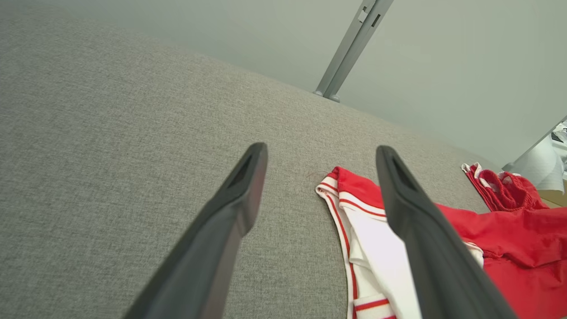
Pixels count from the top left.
<question>What is the true 3D distance from the cardboard box at pixel column 556, row 193 to pixel column 80, row 201? Tell me briefly.</question>
<answer>1496 mm or so.</answer>
<question>how far away is the cardboard box at pixel column 556, row 193 from the camera in this shot
Tell me briefly.</question>
<answer>Maybe 1010 mm.</answer>
<question>Estimate the camera's range to pixel column 159, row 177. Answer in a sentence.</question>
<answer>It's about 216 mm away.</answer>
<question>Answer this for the image: pixel column 343, row 289 closer to the camera than pixel column 27, row 203? Reply YES or NO.</question>
<answer>NO</answer>
<question>Out of pixel column 263, row 167 and pixel column 458, row 21, which one is the farther away? Answer in a sentence.</question>
<answer>Pixel column 458, row 21 is deeper.</answer>
<question>What's the straight distance from pixel column 201, row 250 over to pixel column 27, row 203? Tell me briefly.</question>
<answer>About 162 mm, straight-line.</answer>
